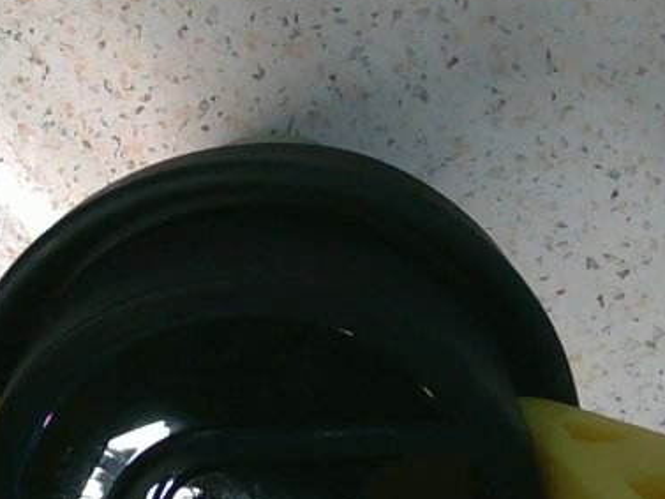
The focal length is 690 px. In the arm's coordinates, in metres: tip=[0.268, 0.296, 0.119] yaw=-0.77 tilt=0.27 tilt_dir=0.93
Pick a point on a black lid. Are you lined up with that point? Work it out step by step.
Black lid: pixel (261, 277)
Going straight down, the gripper lands at: (256, 434)
Offset right in the image ≈ 0.002 m
Offset up in the image ≈ 0.028 m
Image right, in the arm's axes = (cos(yaw), sin(yaw)) = (cos(-0.77), sin(-0.77)) = (0.718, -0.696)
Image up, in the arm's axes = (-sin(yaw), cos(yaw)) = (0.696, 0.718)
Move = offset right × image right + offset up × image up = 0.002 × (0.718, -0.696) + 0.028 × (0.696, 0.718) = (0.021, 0.019) m
New position = tip + move = (0.268, 0.296) + (0.021, 0.019) = (0.289, 0.315) m
Length of the move = √(0.021² + 0.019²) = 0.028 m
Lined up (within 0.02 m)? 0.028 ≥ 0.02, so no
